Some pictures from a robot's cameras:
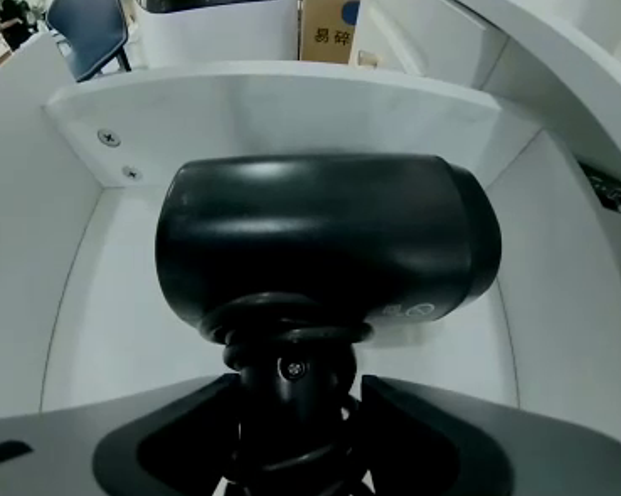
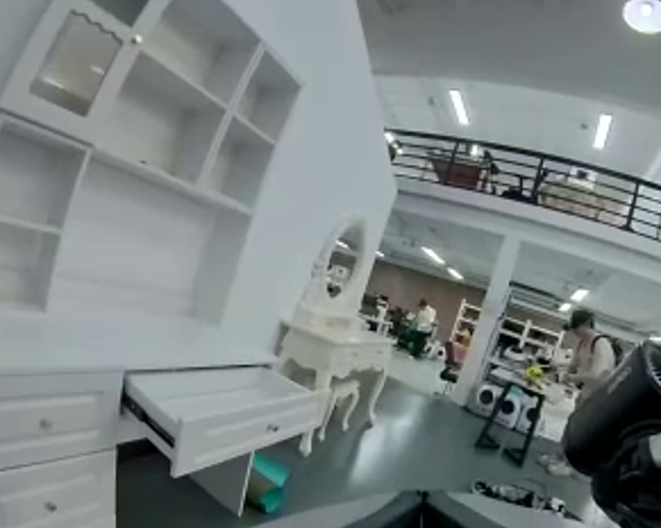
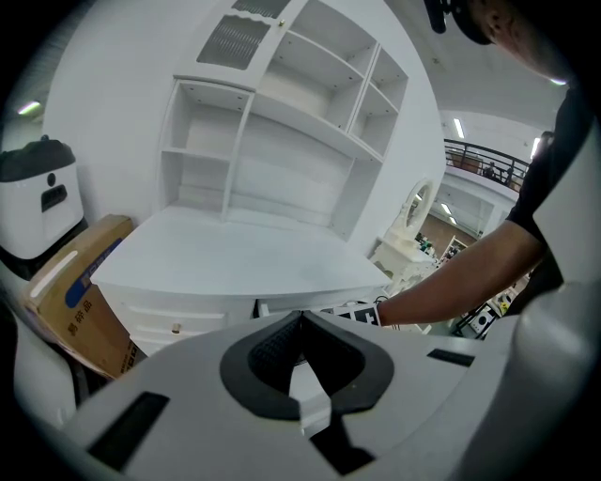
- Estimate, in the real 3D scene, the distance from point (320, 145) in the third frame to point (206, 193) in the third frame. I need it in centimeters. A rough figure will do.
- I get 68 cm.
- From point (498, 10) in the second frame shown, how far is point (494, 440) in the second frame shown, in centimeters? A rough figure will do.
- It's about 603 cm.
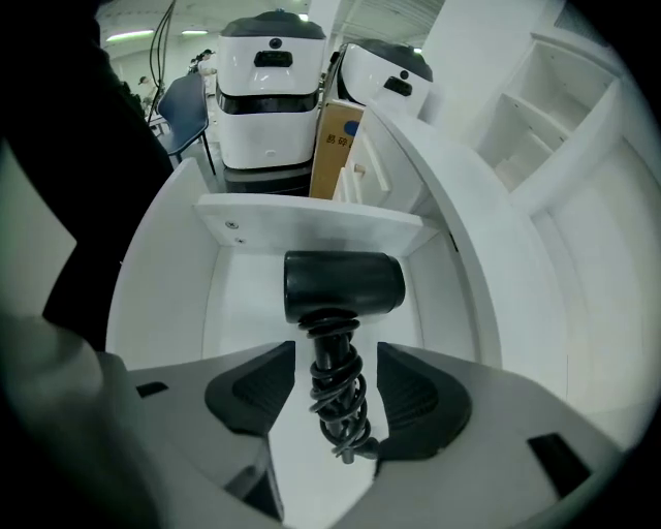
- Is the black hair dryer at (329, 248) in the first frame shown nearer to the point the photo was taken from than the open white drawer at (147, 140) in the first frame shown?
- yep
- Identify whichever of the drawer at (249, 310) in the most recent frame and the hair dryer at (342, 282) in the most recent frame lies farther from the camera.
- The drawer is deeper.
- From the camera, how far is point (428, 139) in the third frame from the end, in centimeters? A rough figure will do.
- I'd estimate 516 cm.
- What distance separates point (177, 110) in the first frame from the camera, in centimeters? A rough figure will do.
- The depth is 11 cm.
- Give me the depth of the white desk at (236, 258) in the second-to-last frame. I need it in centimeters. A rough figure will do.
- I'd say 38 cm.
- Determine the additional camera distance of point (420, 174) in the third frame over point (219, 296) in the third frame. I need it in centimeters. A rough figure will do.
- My estimate is 90 cm.
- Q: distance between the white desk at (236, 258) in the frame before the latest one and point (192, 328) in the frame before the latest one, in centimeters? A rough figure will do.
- approx 22 cm
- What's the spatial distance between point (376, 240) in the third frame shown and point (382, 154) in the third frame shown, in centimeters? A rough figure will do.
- ~95 cm
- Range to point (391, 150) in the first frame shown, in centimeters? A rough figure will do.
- About 13 cm.
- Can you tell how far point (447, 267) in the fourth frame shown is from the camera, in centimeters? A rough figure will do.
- 15 cm.
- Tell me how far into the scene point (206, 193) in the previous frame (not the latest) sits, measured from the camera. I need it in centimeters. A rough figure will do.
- Looks like 63 cm.
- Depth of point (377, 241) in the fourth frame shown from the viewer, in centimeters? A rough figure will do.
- I'd say 20 cm.
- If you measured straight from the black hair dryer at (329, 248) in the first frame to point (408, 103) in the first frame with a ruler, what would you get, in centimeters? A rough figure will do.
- Looks like 8 cm.
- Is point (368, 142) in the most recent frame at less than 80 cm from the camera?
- yep
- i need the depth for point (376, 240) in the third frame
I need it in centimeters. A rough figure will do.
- Roughly 139 cm from the viewpoint.
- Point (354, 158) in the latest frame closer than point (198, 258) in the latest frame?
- nope
